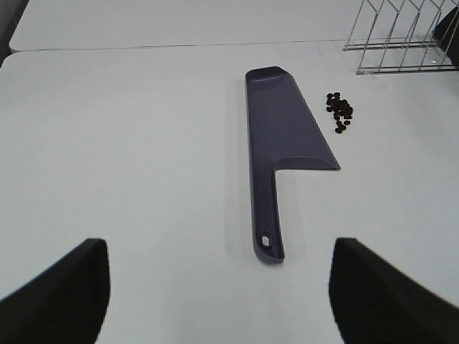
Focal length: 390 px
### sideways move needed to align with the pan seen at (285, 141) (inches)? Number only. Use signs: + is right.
3.5

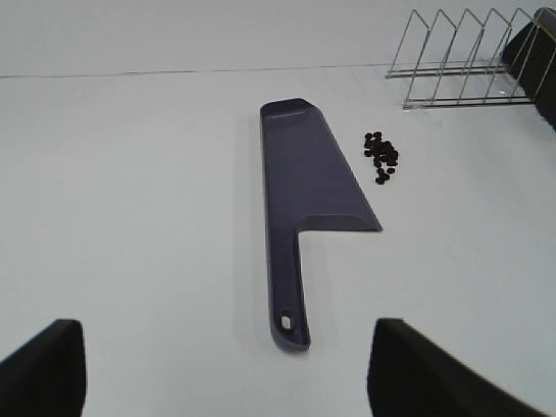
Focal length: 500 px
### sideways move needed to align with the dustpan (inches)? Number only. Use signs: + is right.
3.3

